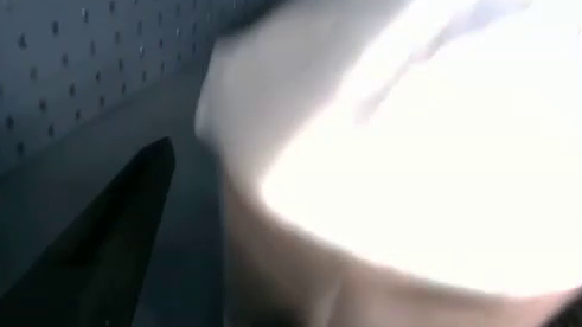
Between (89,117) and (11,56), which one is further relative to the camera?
(89,117)

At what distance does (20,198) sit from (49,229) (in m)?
0.038

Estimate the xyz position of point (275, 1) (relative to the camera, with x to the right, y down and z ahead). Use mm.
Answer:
(-23, -227, 547)

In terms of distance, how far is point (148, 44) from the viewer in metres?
0.364

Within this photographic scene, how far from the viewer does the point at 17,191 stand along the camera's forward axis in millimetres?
286

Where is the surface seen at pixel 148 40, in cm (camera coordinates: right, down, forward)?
(-13.3, -11.4, 36.2)

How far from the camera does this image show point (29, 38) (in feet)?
0.863

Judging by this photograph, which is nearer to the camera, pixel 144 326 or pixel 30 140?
pixel 144 326

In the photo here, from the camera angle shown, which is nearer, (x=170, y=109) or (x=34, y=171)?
(x=34, y=171)

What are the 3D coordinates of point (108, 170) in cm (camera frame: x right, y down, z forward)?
(-14.7, 0.5, 31.0)

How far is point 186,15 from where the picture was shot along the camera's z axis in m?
0.396

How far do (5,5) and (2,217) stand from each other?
141mm

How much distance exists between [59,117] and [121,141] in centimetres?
4.9

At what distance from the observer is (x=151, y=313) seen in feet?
0.770

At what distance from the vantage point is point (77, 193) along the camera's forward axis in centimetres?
29.1

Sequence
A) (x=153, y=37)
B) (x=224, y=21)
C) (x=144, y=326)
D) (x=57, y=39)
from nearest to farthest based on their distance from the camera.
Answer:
(x=144, y=326)
(x=57, y=39)
(x=153, y=37)
(x=224, y=21)

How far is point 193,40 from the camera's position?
1.383 feet

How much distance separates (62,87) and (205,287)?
0.191m

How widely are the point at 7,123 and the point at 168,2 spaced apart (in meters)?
0.176

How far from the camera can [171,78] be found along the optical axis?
1.333ft

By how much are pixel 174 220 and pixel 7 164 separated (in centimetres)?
13.1

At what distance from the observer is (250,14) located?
0.505m

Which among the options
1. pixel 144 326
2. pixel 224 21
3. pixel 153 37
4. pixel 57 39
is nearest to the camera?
pixel 144 326
